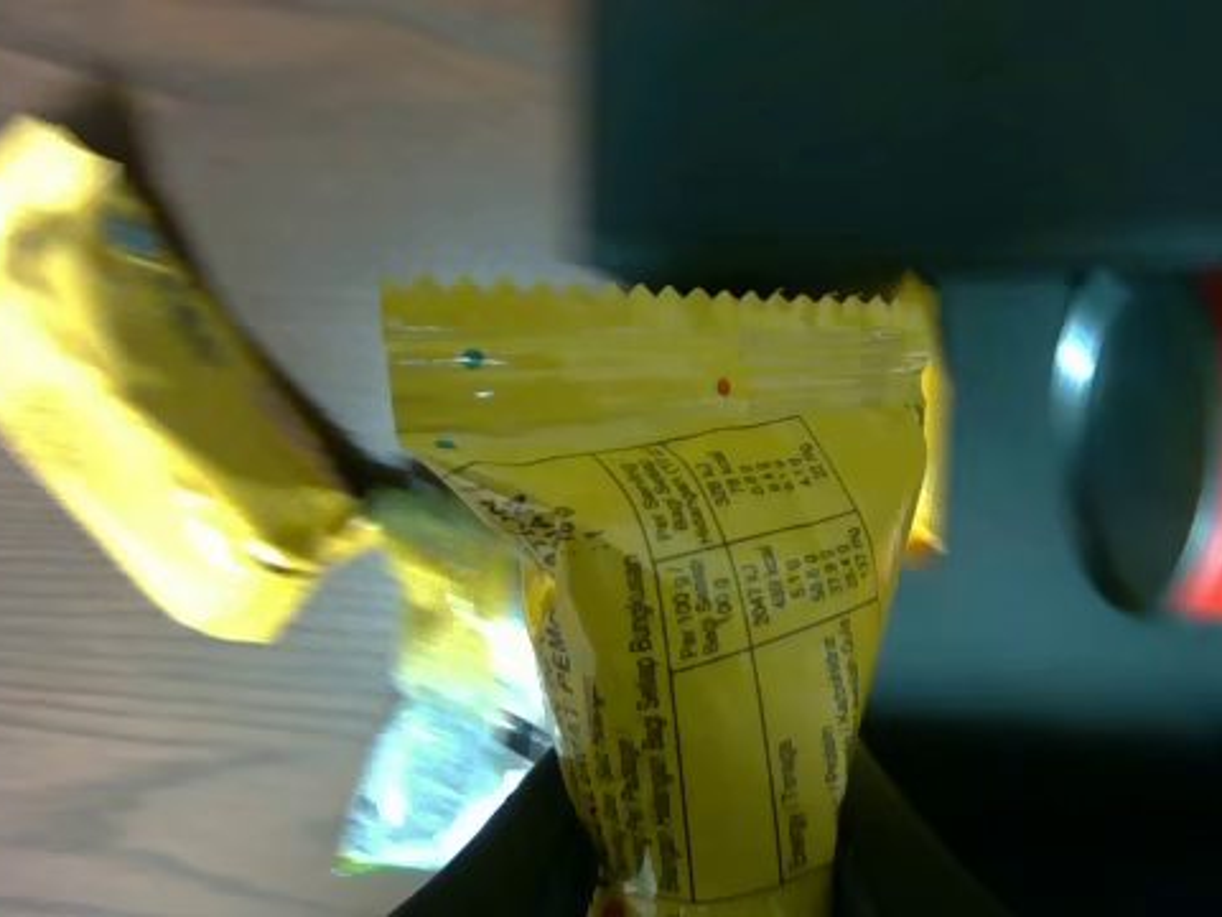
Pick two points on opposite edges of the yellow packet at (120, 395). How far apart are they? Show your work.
Real size ≈ 5.2 cm
Edges: (27, 466), (224, 317)
Size in the image = sqrt((224 - 27)^2 + (466 - 317)^2) = 247 px
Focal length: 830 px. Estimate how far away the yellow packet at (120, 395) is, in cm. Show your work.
Distance = focal length * real size / size in the image = 830 * 5.2 / 247 = 17.5 cm
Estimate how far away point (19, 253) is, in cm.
16.8
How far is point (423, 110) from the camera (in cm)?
17.5
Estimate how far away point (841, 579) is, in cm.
7.3
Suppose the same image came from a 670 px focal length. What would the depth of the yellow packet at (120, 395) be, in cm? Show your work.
Distance = focal length * real size / size in the image = 670 * 5.2 / 247 = 14.1 cm
